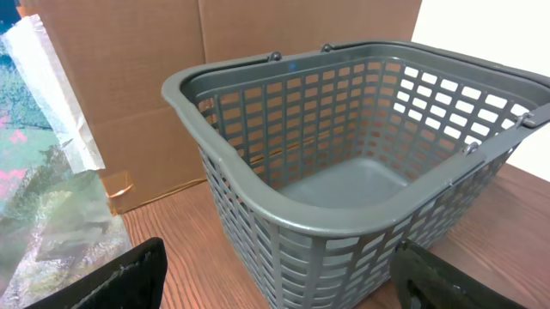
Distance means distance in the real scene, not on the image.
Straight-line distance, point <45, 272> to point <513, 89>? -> Around 30.7 inches
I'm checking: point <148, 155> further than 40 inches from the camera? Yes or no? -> No
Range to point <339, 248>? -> Around 7.8 inches
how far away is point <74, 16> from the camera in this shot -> Around 13.4 inches
